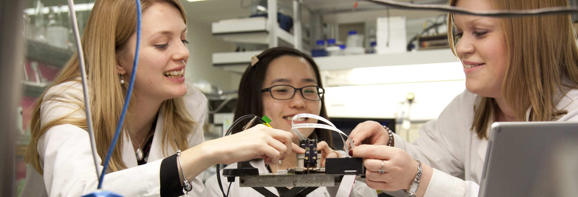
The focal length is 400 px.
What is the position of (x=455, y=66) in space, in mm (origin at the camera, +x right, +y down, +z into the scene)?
(1122, -215, 2699)

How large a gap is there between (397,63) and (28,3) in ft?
8.00

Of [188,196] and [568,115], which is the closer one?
[568,115]

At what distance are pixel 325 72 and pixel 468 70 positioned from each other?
1801mm

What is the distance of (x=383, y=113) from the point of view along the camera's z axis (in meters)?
2.99

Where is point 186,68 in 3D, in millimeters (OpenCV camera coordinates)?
(-327, -95, 1269)

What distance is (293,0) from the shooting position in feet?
9.83

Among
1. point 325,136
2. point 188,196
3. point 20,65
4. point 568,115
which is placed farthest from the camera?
point 325,136

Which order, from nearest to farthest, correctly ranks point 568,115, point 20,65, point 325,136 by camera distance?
point 20,65, point 568,115, point 325,136

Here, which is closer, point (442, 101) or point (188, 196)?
point (188, 196)

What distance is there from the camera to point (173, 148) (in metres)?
1.26

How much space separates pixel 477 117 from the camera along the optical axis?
125cm

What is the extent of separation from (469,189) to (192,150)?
24.5 inches

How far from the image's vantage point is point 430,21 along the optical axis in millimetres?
3441

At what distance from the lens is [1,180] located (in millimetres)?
564

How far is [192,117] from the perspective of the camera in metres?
1.41

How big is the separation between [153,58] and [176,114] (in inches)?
11.5

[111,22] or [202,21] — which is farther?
[202,21]

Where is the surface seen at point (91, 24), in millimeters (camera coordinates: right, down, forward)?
(-552, -208, 1116)

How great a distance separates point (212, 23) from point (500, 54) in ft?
6.07

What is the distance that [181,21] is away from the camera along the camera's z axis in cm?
119

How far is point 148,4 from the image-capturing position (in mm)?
1136

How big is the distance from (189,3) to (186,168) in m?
1.88
